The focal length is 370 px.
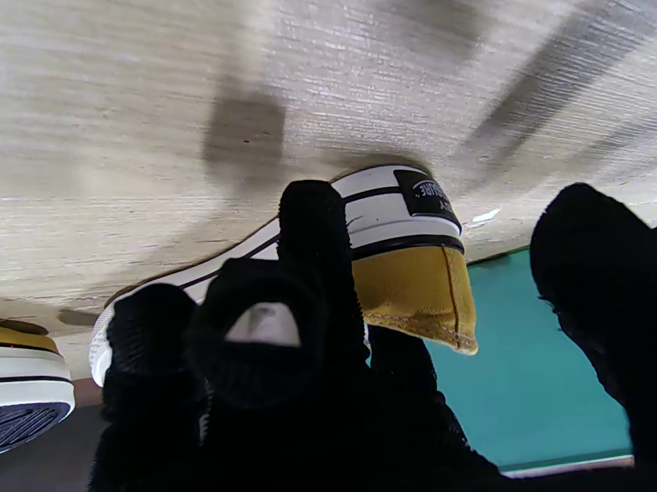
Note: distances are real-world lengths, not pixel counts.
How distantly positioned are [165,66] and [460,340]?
0.104 m

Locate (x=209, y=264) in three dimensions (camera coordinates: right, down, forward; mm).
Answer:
(-59, 9, 184)

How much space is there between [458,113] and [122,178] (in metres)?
0.106

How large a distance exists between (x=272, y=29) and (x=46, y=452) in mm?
549

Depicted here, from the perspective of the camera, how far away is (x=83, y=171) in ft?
0.339

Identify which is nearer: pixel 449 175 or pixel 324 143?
pixel 324 143

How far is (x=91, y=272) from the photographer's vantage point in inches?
6.52

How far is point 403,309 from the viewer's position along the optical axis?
11.0 centimetres

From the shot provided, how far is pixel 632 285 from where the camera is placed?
6.1cm

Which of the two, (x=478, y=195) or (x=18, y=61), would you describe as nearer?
(x=18, y=61)

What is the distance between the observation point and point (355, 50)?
0.289 feet

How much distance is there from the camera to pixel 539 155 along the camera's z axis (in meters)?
0.161

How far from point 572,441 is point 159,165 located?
0.304m

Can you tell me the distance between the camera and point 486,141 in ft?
0.460

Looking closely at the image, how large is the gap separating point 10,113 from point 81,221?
5.3 centimetres

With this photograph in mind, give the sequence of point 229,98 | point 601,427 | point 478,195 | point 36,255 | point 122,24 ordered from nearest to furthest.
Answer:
point 122,24 < point 229,98 < point 36,255 < point 478,195 < point 601,427

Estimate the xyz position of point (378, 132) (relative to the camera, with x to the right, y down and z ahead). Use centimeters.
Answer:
(1.6, -3.6, 12.0)

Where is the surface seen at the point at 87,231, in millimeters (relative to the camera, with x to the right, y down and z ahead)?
(-89, -5, 133)

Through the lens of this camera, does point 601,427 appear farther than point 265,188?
Yes

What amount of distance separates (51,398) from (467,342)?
8.98 inches

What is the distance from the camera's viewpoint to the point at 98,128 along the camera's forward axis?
0.296ft

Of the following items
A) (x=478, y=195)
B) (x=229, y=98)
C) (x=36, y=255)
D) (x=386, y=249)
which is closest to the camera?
(x=229, y=98)

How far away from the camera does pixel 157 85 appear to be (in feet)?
0.272
